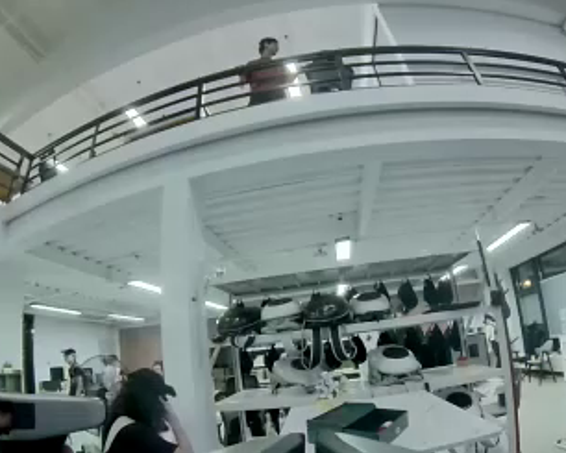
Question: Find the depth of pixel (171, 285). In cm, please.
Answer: 178.8

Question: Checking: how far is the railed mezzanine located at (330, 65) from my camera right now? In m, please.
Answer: 2.575

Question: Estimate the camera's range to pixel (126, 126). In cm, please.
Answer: 283.3

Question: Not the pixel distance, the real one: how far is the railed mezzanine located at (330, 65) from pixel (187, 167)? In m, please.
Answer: 1.602

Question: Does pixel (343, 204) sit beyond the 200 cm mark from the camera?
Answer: yes

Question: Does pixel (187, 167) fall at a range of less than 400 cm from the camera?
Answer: yes

